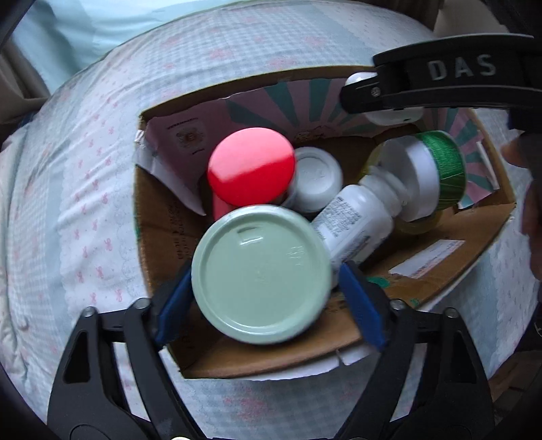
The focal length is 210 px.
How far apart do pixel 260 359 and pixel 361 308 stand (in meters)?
0.054

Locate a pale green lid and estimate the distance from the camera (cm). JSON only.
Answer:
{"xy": [261, 274], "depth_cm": 7.8}

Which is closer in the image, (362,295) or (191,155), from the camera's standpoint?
(362,295)

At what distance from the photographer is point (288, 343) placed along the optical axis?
3.57 inches

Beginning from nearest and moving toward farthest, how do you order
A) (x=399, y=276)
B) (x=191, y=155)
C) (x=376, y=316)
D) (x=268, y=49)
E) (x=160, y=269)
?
(x=376, y=316) → (x=160, y=269) → (x=399, y=276) → (x=191, y=155) → (x=268, y=49)

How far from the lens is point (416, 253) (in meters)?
0.141

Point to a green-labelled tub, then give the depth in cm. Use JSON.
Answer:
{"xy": [437, 169], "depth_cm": 10.9}

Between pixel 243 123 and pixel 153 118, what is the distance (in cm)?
7.2

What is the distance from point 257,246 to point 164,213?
0.258 feet

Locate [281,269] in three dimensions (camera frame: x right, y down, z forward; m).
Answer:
(0.004, 0.024, 0.078)

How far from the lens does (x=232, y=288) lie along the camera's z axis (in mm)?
77

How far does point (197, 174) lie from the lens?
7.57 inches

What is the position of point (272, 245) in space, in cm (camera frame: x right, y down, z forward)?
(0.1, 1.5, 8.2)

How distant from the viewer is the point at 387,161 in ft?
0.475

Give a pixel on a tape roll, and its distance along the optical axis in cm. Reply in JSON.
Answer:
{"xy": [420, 223], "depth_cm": 14.6}

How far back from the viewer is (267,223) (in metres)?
0.084

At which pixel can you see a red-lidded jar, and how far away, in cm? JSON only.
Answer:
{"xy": [251, 171], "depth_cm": 11.5}

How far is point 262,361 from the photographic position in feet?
0.257

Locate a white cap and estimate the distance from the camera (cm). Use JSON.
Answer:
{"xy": [317, 176], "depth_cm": 15.8}

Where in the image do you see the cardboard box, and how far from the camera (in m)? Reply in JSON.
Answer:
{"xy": [163, 230], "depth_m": 0.118}

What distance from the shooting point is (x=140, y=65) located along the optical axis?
0.285 meters

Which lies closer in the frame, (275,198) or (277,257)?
(277,257)

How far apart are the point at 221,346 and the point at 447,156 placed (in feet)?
0.656
